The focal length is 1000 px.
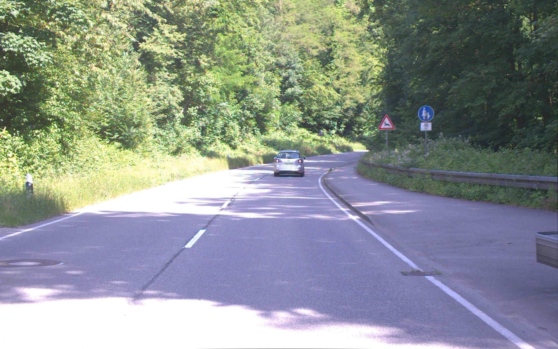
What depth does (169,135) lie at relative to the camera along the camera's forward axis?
6491cm

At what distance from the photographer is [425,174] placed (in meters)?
33.6

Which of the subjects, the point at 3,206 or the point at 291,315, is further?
the point at 3,206

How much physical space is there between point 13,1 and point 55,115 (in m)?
5.10

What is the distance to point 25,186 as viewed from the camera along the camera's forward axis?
26.4m

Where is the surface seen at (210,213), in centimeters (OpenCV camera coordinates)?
(-174, 109, 2588)

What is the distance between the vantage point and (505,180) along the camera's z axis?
1060 inches

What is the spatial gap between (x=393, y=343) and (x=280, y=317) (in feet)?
5.31

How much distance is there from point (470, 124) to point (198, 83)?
2954 cm

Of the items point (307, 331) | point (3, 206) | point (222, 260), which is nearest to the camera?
point (307, 331)

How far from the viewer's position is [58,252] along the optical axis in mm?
15753

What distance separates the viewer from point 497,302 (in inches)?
423

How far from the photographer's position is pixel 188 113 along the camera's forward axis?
66209 mm

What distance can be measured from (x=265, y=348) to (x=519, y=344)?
7.02 ft

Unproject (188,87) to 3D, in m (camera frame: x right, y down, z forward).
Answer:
(-6.00, -5.56, 67.26)

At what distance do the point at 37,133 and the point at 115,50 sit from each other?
548 cm

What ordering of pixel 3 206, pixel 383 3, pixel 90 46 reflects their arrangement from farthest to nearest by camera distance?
pixel 383 3 → pixel 90 46 → pixel 3 206

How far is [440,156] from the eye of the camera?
38133mm

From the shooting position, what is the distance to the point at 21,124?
1169 inches

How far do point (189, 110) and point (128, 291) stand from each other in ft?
182

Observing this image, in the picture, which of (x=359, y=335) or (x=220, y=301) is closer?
(x=359, y=335)

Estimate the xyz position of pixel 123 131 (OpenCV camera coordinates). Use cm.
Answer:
(-839, -214, 5459)

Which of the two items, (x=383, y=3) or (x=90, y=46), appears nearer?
(x=90, y=46)
